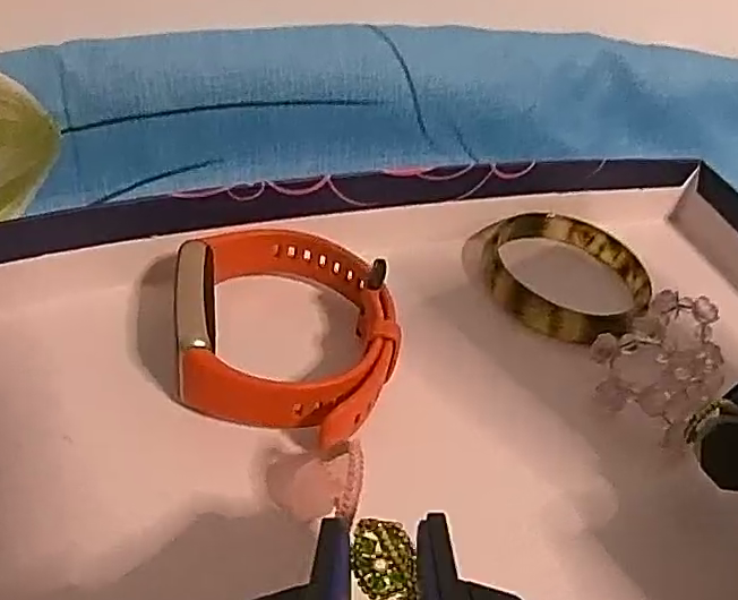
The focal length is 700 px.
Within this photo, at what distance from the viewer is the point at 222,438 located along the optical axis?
0.561 ft

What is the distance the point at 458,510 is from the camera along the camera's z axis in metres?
0.17

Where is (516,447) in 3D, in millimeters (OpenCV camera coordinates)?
(40, 39, 182)

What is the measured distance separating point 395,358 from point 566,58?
21.2 centimetres

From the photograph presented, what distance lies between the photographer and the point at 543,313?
21.5 centimetres

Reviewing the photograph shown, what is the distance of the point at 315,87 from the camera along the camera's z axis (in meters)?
0.28

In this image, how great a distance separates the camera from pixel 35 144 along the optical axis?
9.79 inches

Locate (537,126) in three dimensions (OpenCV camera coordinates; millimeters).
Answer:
(81, -85, 325)

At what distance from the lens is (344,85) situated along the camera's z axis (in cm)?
28.2

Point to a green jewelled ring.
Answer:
(386, 568)

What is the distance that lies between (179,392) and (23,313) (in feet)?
0.20

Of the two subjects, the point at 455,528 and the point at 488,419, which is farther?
the point at 488,419

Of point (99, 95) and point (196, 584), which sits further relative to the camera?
point (99, 95)

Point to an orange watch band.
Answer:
(282, 345)

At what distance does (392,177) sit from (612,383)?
95mm

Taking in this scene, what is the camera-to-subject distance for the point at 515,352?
209 millimetres

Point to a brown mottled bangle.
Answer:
(559, 294)

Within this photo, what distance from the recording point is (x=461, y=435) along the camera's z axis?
0.18m

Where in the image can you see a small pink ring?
[310,481]

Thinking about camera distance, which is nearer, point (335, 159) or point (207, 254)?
point (207, 254)

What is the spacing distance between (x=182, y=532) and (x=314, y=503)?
0.104ft

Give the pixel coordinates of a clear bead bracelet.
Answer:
(672, 368)
